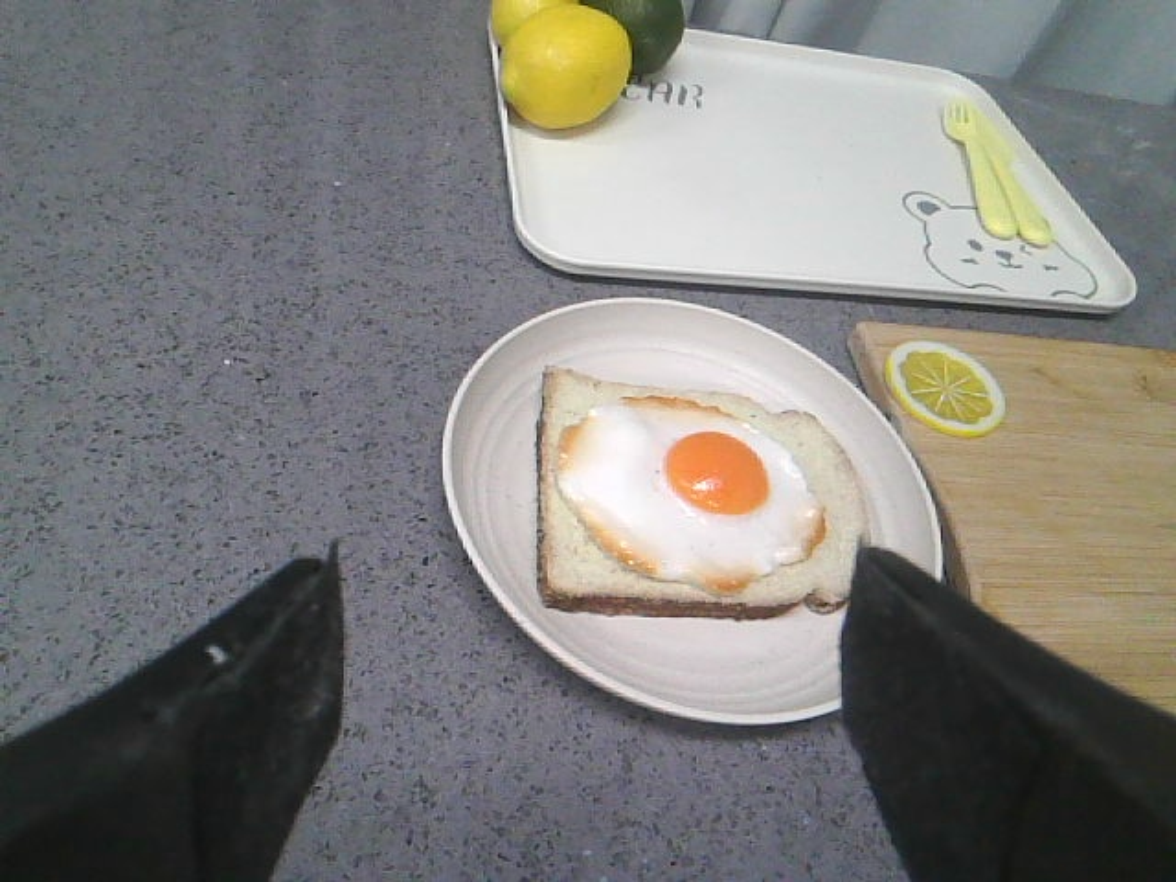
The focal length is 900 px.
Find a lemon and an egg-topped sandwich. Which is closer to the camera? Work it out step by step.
Lemon: at (938, 381), depth ~ 43.4 cm
Egg-topped sandwich: at (691, 504), depth ~ 34.1 cm
Depths: 34.1 < 43.4
Closer to the camera: egg-topped sandwich
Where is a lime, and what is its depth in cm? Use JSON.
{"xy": [651, 32], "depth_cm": 55.8}
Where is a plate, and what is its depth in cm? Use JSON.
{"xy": [701, 669], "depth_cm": 32.1}
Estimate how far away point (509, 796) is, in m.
0.281
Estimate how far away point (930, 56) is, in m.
0.759
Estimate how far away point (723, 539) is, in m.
0.336
